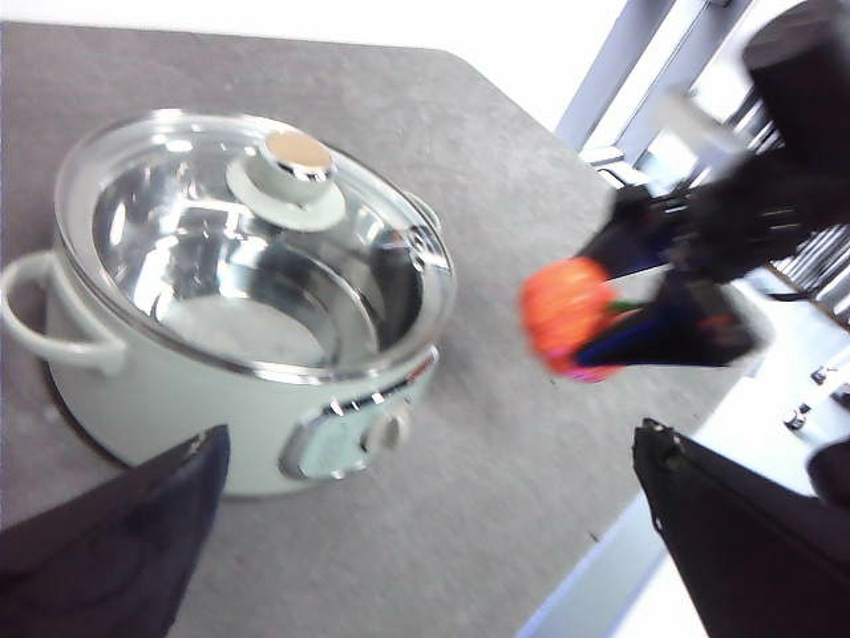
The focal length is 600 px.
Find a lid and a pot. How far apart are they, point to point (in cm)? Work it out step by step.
Lid: at (231, 235), depth ≈ 46.0 cm
Pot: at (237, 278), depth ≈ 48.8 cm
Gap across the image ≈ 3.1 cm
Depth gap = 48.8 − 46.0 = 2.8 cm
Total distance = √(gap across the image² + depth gap²) = √(3.1² + 2.8²) = 4.2 cm
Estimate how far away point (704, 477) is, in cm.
10.5
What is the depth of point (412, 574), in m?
0.407
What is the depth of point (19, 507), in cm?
35.1
